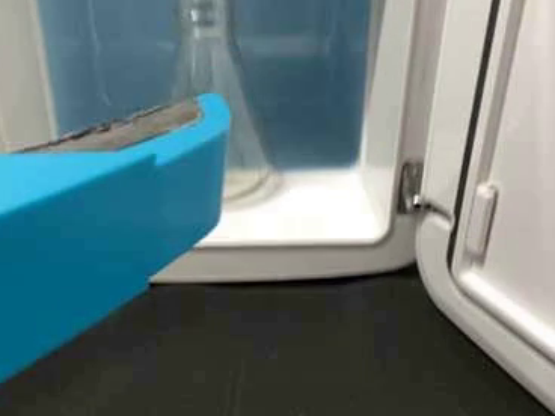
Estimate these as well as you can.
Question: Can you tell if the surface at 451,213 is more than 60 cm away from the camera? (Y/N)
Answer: N.

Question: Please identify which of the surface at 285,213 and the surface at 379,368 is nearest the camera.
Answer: surface at 379,368

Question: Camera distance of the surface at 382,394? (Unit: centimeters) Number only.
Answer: 32

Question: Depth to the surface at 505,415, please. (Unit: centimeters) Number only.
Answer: 31

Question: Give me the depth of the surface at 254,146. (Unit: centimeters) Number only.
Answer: 42

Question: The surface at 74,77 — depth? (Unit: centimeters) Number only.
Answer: 46

